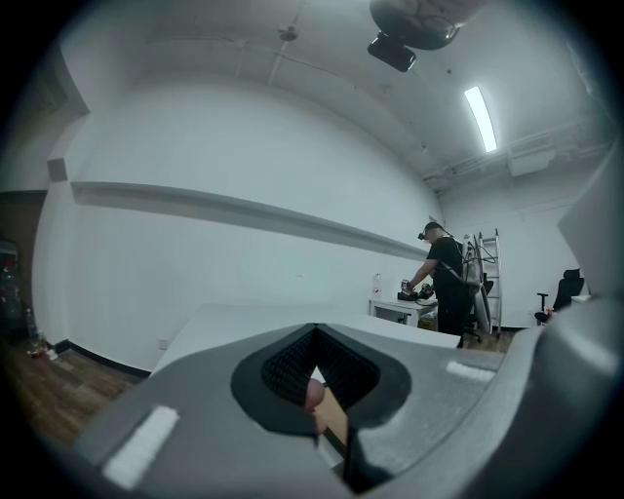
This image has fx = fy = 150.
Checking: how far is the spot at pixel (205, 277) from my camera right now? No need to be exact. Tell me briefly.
Estimated at 0.9 m.
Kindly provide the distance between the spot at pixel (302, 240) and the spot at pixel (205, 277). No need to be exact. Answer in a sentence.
The distance is about 0.8 m.
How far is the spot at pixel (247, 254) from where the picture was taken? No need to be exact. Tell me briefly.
Looks like 1.0 m.
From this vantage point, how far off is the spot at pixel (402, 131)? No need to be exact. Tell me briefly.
1.5 m.
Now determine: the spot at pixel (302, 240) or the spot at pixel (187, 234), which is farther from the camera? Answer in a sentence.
The spot at pixel (302, 240) is the farther one.
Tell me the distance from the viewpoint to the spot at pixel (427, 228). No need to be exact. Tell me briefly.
1.3 m or so.
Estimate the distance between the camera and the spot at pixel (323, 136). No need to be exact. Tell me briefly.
1.3 m.
